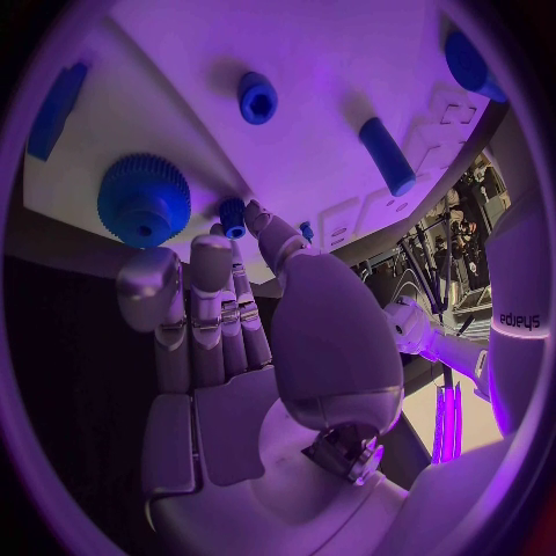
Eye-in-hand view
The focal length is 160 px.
What's the distance to the spot at x=395, y=191 from the camera position? 6.3 centimetres
What's the front-to-back distance from the spot at x=361, y=158 to the spot at x=300, y=217, relative to the camera? 7.1 centimetres
Could you estimate how far the spot at x=278, y=197 is from the camera? 11.8 centimetres
So how far away from us is the spot at x=159, y=204 in this picture? 6.8 centimetres
Report the depth value at the spot at x=351, y=160. 9.4 centimetres
